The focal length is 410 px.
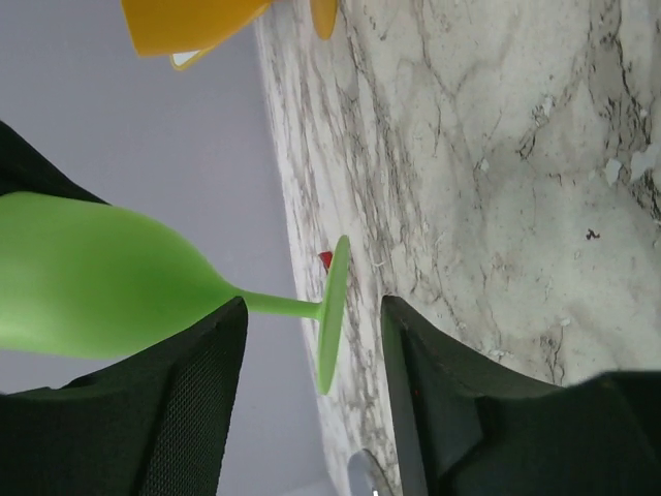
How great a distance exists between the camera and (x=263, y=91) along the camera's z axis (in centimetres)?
72.2

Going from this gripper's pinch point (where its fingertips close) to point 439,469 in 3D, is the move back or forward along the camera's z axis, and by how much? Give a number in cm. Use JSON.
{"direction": "back", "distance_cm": 7.3}

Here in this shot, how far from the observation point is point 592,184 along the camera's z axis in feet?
0.485

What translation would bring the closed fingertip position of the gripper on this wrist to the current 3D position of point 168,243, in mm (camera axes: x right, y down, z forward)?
(-69, -23, 38)

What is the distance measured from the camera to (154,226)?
191 mm

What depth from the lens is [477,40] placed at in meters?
0.189

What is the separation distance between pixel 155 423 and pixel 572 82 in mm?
169

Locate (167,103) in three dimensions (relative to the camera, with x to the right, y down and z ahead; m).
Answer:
(-0.282, -0.253, 0.681)

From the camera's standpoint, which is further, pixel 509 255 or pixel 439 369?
pixel 509 255

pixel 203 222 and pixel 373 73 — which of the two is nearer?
pixel 373 73

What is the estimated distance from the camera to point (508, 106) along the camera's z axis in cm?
17.9

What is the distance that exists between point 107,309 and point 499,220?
18.3cm

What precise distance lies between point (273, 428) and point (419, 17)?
0.812 m

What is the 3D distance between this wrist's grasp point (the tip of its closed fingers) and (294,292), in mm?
666

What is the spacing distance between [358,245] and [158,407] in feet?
1.093

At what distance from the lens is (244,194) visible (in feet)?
2.448

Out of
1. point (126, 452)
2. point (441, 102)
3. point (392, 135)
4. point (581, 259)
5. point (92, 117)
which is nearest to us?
point (126, 452)

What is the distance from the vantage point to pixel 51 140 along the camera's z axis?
63.6 cm

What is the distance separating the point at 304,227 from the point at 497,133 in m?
0.440

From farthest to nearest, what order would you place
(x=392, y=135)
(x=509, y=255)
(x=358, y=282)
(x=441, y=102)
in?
(x=358, y=282)
(x=392, y=135)
(x=441, y=102)
(x=509, y=255)

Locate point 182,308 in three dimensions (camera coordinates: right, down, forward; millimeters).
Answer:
(-68, 24, 179)

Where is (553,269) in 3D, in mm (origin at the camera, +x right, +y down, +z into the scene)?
(94, 7, 173)

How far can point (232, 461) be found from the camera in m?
0.827

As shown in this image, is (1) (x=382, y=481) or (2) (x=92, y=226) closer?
(2) (x=92, y=226)

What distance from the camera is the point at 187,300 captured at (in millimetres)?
181

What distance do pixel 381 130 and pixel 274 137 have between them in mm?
441

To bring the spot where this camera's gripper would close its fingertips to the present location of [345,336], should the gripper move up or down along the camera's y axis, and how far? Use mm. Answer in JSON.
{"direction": "down", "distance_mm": 85}
